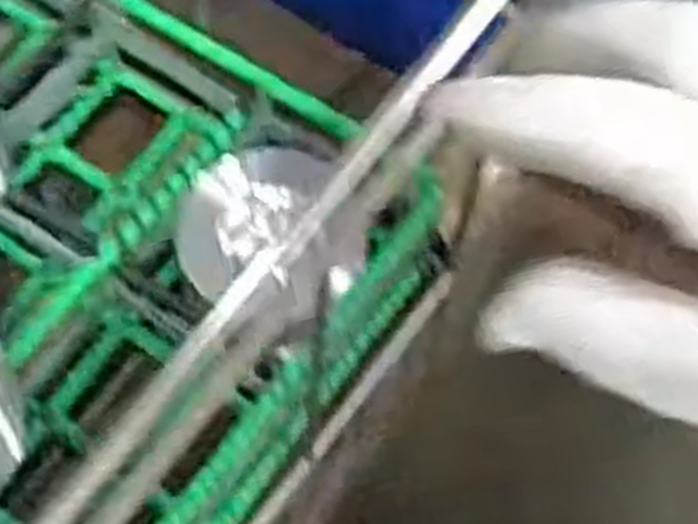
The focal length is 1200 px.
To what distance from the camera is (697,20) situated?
0.998 feet

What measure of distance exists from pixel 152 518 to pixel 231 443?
5.7 cm

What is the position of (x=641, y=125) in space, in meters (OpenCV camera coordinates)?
(0.069, -0.032, 0.286)

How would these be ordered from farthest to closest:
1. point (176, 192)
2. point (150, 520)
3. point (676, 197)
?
1. point (176, 192)
2. point (150, 520)
3. point (676, 197)

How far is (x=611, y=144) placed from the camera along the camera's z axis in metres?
0.289

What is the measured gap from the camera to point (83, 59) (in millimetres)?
833

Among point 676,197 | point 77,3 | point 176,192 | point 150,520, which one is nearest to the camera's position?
point 676,197

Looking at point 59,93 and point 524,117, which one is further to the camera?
point 59,93

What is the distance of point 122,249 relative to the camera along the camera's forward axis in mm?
684

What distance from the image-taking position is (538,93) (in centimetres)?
30.3

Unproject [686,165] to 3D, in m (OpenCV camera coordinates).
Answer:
(0.077, -0.022, 0.281)

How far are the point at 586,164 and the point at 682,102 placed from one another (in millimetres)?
26

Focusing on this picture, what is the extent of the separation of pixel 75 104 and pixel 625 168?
62.3cm

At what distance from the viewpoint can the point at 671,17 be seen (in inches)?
12.02

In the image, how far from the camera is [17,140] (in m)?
0.827

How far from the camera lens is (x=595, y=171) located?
29.1cm

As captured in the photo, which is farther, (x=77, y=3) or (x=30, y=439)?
(x=77, y=3)

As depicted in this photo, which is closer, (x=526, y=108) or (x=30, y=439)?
(x=526, y=108)

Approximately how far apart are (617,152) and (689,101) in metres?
0.020

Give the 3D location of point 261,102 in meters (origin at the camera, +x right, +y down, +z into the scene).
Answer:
(-0.056, -0.103, 0.774)

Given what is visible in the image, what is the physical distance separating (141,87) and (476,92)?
0.570 m

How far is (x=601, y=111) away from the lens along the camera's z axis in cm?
29.3
